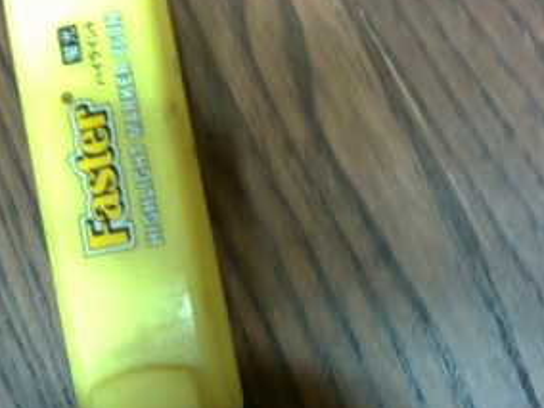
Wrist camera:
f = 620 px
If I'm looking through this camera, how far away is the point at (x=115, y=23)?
Approx. 3.4 inches.
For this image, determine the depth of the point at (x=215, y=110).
Approx. 4.1 inches.
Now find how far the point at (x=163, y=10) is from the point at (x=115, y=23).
Approx. 0.3 inches.
